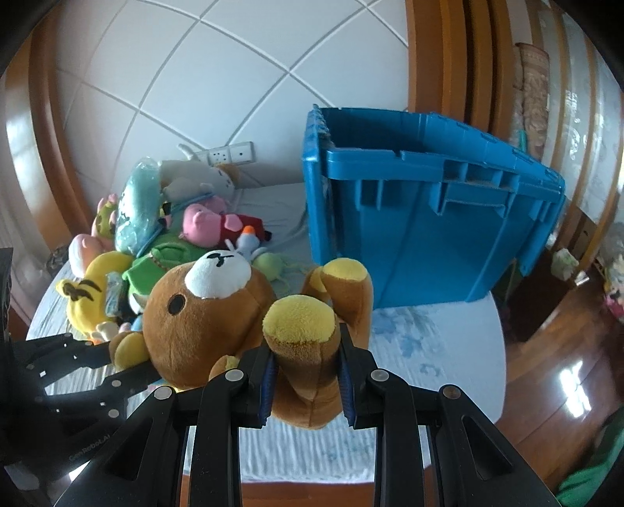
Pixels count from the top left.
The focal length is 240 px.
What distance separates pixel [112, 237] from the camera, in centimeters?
Around 57.2 cm.

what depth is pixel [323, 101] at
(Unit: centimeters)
It's roughly 72.4 cm from the lens.

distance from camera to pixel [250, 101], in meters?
Roughly 0.698 m.

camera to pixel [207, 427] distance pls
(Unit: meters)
The camera is 0.049 m from pixel [207, 427].

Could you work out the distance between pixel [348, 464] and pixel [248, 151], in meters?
Looks like 0.954 m.

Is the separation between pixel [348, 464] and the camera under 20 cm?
nope

